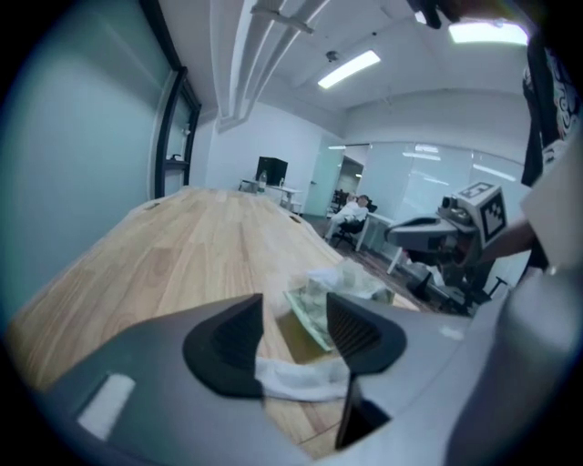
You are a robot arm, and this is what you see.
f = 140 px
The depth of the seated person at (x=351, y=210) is 249 cm.
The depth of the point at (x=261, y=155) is 296 cm.
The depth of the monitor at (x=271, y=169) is 236 cm.
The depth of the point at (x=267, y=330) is 16 cm.
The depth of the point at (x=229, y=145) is 259 cm.
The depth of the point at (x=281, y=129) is 293 cm.
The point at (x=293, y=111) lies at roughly 285 cm from the camera.
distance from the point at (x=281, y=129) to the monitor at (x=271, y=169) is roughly 147 cm
